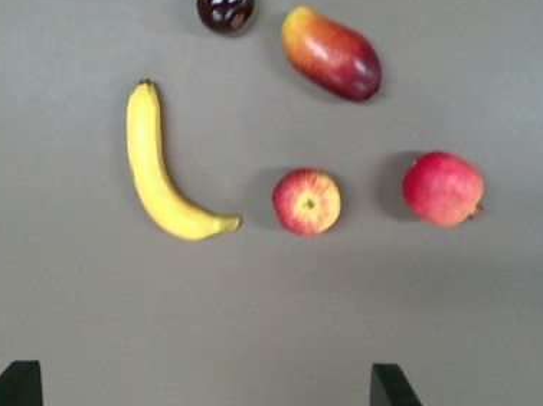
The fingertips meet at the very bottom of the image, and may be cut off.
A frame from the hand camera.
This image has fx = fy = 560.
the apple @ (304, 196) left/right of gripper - Right
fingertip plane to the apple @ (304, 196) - 41.4 centimeters
